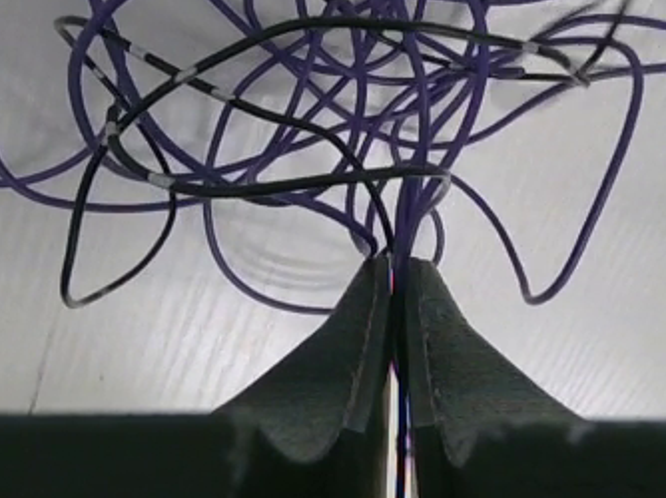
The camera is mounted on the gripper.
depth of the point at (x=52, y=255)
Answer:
~193 millimetres.
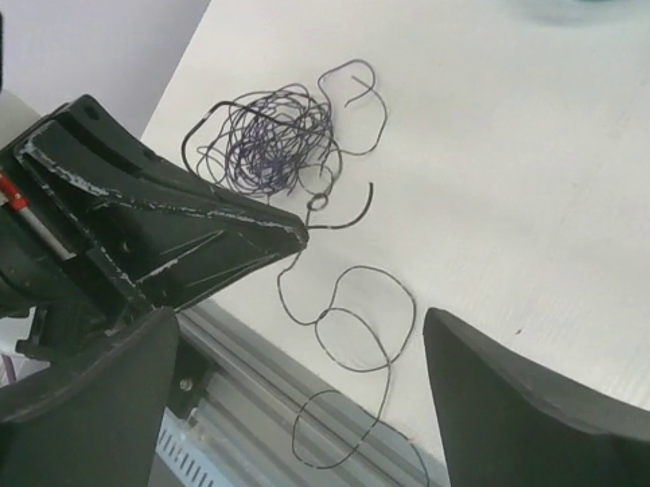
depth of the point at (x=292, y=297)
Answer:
~502 millimetres.
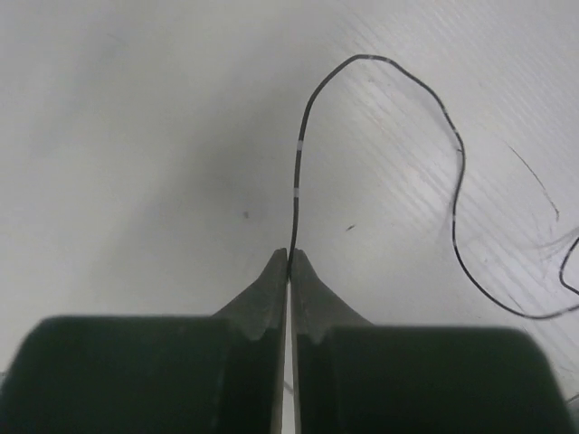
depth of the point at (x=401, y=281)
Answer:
~209 millimetres.
